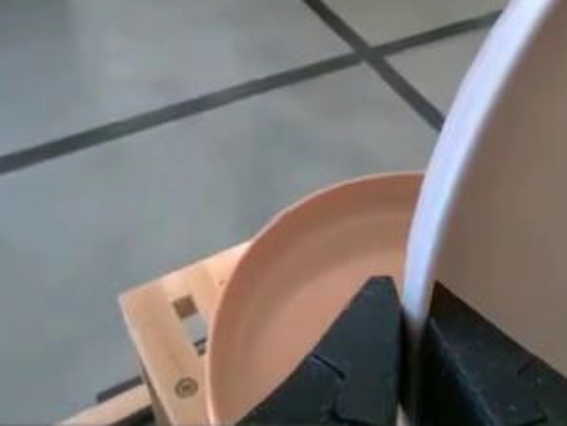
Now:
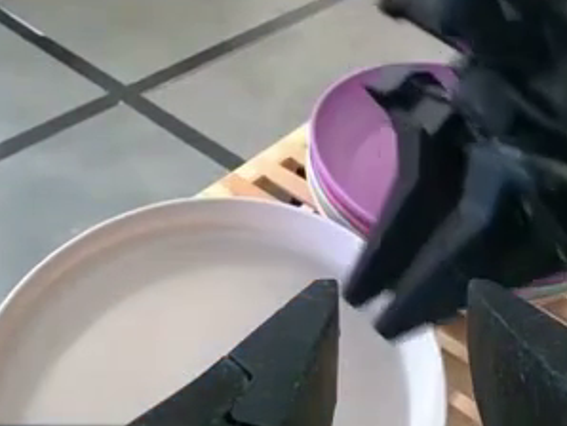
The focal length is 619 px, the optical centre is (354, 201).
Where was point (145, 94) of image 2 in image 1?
[387, 57]
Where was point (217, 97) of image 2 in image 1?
[451, 71]
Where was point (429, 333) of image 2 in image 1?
out of view
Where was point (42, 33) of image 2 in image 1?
out of view
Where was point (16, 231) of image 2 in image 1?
[252, 162]
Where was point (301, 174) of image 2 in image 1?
hidden
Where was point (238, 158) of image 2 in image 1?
hidden
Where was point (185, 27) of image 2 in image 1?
out of view
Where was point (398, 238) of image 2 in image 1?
out of view
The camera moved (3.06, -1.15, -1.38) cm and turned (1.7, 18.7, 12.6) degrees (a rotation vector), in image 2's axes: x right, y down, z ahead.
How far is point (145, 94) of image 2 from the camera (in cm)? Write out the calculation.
Match in image 1: (387, 57)
Lens distortion: small
Corrected for the turn = (387, 57) rotated by (-1.7, -18.7, -12.6) degrees = (150, 89)
Parallax in x = 150 − 145 = 5 px, too small to triangulate
Estimated depth ≈ 217.4 cm
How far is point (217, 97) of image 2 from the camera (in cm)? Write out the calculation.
Match in image 1: (451, 71)
Lens distortion: small
Corrected for the turn = (451, 71) rotated by (-1.7, -18.7, -12.6) degrees = (220, 93)
Parallax in y = 93 − 97 = -4 px, too small to triangulate
Estimated depth ≈ 222.7 cm
